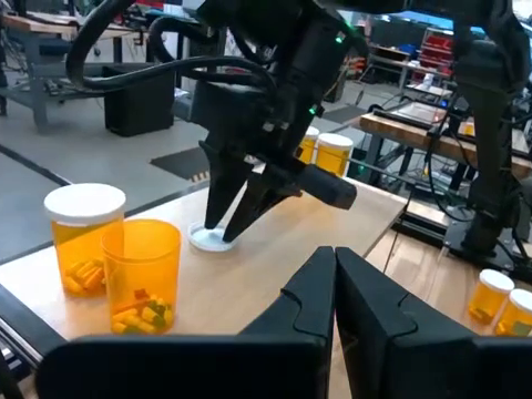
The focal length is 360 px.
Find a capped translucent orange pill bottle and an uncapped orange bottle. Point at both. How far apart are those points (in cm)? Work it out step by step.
Capped translucent orange pill bottle: pixel (84, 237), depth ≈ 21.8 cm
Uncapped orange bottle: pixel (141, 278), depth ≈ 20.4 cm
Offset across the image ≈ 4.7 cm
Depth offset = 21.8 − 20.4 = 1.4 cm
Distance = √(offset across the image² + depth offset²) = √(4.7² + 1.4²) = 4.9 cm
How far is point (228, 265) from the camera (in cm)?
30.4
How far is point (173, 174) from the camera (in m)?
2.631
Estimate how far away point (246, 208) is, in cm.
31.8
